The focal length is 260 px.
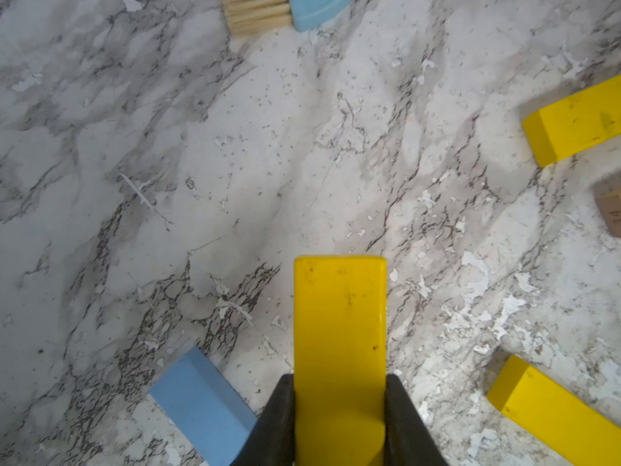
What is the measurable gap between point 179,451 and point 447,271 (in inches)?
7.77

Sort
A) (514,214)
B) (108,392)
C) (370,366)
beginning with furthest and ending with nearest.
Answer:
1. (108,392)
2. (514,214)
3. (370,366)

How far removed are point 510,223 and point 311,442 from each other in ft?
0.518

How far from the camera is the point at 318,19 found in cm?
16.6

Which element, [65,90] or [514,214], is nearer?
[514,214]

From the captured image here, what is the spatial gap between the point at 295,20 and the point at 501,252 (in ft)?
0.607

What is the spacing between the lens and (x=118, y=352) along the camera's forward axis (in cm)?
17.6

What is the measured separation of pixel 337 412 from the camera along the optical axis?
7.3 cm

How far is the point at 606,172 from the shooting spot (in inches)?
5.71

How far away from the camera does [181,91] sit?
17.9 cm

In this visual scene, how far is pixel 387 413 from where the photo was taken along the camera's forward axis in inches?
2.96

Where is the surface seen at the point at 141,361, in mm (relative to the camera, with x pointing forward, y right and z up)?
(175, -106, -76)

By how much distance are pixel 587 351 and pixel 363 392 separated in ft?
0.559

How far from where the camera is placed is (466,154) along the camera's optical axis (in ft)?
0.512

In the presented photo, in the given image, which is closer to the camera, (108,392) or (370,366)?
(370,366)

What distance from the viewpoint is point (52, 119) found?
0.618ft

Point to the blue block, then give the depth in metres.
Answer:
(200,399), 0.152 metres

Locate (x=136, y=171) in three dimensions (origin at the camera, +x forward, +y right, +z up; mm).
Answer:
(180, -111, 37)
